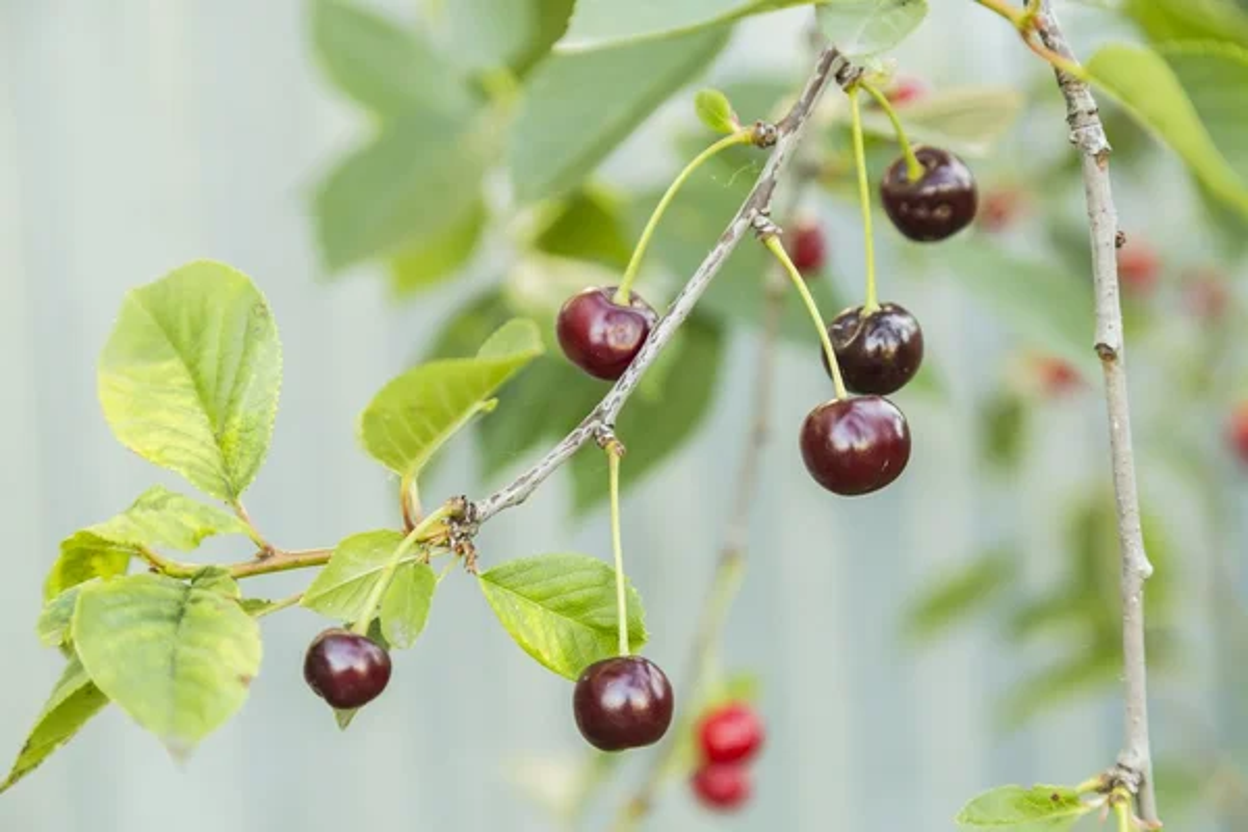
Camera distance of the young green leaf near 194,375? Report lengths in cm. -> ~36.0 cm
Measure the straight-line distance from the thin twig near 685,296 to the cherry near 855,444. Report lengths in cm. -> ~3.8 cm
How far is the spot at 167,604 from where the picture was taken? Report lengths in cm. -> ~32.3 cm
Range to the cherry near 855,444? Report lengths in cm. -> ~34.9 cm
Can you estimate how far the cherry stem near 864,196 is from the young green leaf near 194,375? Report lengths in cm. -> ~12.0 cm
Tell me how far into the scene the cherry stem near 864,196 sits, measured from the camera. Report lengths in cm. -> ~38.6 cm
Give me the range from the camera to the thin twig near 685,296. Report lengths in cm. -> ~33.6 cm
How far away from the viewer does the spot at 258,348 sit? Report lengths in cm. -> ~35.8 cm
